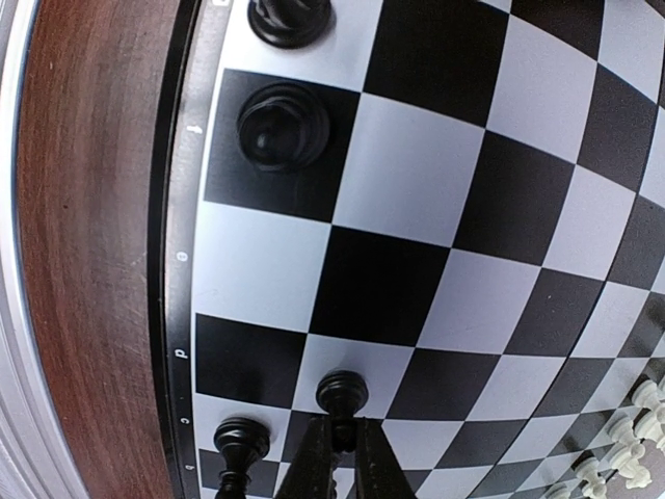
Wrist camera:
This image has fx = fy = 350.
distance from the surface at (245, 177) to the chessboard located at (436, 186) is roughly 4.5 cm
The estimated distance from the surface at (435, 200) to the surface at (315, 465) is 6.8 cm.
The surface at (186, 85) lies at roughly 6.9 cm from the camera.
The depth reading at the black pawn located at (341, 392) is 9.5 cm.
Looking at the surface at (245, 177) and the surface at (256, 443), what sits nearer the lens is the surface at (245, 177).
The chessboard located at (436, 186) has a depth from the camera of 8.2 cm.
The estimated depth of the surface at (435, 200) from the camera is 8.3 cm.
